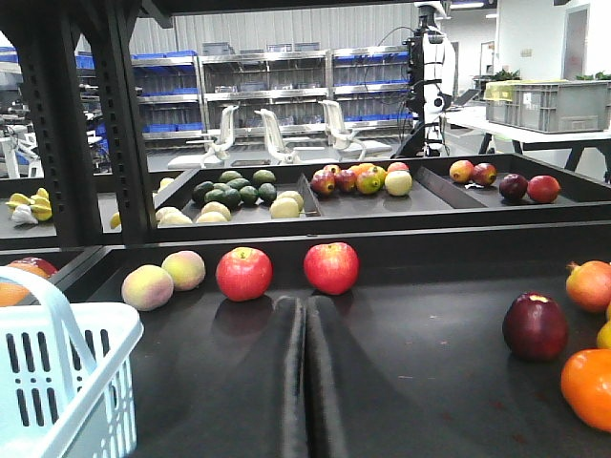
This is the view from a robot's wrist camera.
Does the handle fall outside a 20 in radius around the gripper's fingertips? (yes/no)
No
Does the basket at (55,341) show up to the left of the hand in the frame? (yes/no)
Yes
Gripper should avoid the basket at (55,341). Up or down in the image?
Up
